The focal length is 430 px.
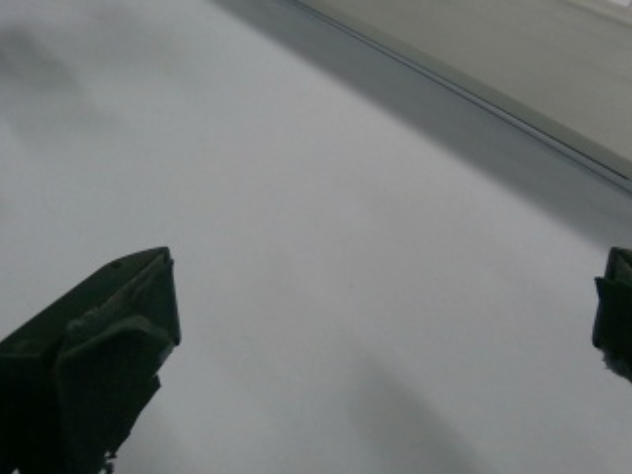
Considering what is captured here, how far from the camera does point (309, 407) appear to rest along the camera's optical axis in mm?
154

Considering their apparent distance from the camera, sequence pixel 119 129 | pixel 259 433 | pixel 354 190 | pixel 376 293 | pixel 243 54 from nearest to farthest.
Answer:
pixel 259 433 < pixel 376 293 < pixel 354 190 < pixel 119 129 < pixel 243 54

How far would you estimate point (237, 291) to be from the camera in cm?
18.5

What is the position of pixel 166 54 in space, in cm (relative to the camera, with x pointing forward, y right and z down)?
(29.7, -10.0, -12.4)

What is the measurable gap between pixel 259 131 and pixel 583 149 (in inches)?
6.84

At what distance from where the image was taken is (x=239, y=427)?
15.2 cm

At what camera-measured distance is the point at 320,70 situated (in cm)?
28.0

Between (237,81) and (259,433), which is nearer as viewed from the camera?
(259,433)

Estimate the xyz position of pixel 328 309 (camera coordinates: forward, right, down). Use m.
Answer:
(0.177, 0.006, 0.030)

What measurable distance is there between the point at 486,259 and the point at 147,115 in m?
0.206

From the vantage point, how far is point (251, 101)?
0.263 metres

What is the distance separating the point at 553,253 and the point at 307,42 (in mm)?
216

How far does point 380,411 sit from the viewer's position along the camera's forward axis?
152 mm

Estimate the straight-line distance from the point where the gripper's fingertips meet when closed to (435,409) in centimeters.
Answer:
7.3

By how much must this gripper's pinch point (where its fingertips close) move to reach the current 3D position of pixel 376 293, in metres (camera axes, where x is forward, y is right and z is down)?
(0.069, 0.009, 0.017)

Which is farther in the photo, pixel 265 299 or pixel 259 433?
pixel 265 299

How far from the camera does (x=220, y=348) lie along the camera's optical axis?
0.170m

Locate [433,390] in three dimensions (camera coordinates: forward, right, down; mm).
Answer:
(155, 43, 56)

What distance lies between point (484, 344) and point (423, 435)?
43mm

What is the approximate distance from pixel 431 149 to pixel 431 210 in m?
0.044

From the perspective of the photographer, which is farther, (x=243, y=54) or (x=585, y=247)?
(x=243, y=54)

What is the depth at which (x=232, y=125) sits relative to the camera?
25.1cm

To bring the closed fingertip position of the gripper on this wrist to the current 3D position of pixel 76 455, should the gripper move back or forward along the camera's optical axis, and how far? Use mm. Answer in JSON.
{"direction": "back", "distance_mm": 52}

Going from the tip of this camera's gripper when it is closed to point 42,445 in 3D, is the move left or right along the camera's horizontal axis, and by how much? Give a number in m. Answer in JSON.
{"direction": "left", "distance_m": 0.052}

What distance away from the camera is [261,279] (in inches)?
7.38

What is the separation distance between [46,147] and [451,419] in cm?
24.6

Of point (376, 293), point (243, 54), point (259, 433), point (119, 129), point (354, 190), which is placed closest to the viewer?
point (259, 433)
